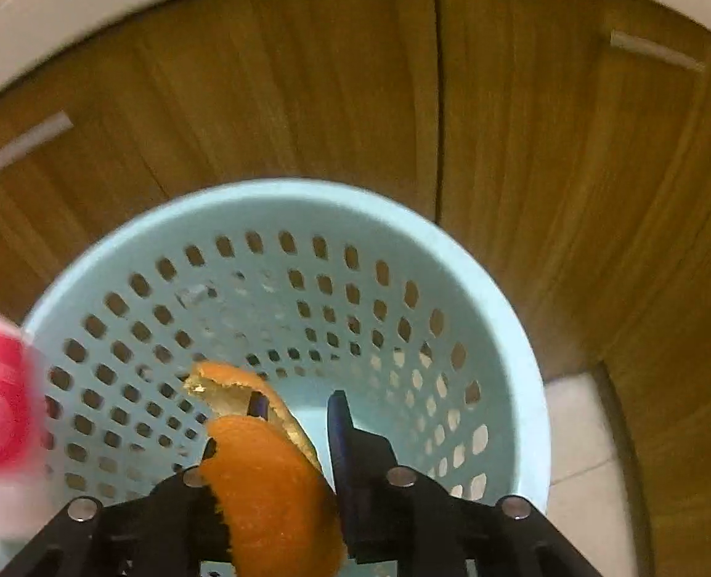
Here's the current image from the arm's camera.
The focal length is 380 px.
The orange peel seen at column 275, row 518 and point column 58, row 155 are 26.5 centimetres apart.
A string stretched from point column 503, row 220 to point column 204, row 298 would measure 26.3 centimetres.
Of the orange peel seen at column 275, row 518 and point column 252, row 9, the camera is closer to the orange peel seen at column 275, row 518.
Point column 204, row 298 appears at a camera distance of 25.1 centimetres.
Point column 58, row 155 is at a depth of 19.2 centimetres.
